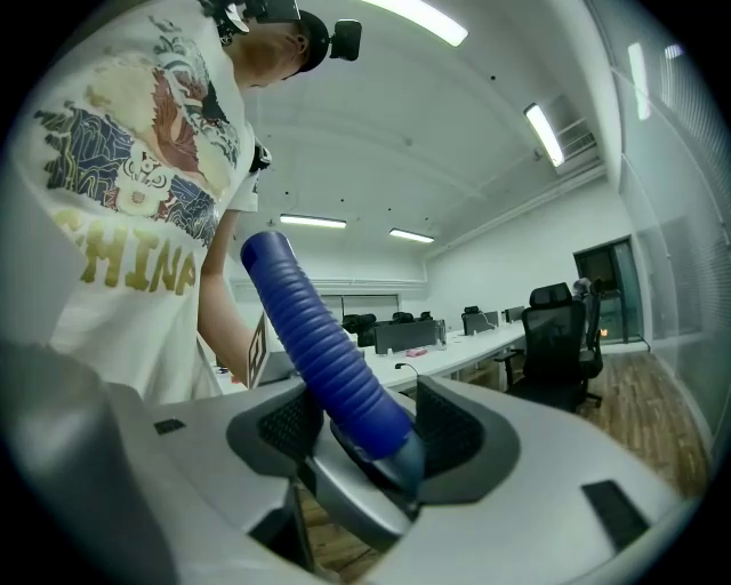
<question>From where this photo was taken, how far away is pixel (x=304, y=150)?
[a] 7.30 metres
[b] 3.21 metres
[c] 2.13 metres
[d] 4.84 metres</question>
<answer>[c] 2.13 metres</answer>
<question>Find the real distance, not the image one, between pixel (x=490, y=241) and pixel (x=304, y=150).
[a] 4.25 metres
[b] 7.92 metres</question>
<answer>[a] 4.25 metres</answer>
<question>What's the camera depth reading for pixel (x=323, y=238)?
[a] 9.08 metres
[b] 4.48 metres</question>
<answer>[b] 4.48 metres</answer>
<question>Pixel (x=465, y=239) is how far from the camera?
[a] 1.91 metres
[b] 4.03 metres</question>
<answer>[b] 4.03 metres</answer>
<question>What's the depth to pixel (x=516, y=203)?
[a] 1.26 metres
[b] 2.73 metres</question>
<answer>[b] 2.73 metres</answer>
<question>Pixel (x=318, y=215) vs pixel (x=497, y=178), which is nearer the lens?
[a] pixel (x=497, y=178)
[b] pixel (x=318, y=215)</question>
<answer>[a] pixel (x=497, y=178)</answer>
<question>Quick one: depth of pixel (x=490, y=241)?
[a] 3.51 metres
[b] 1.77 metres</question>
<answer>[a] 3.51 metres</answer>
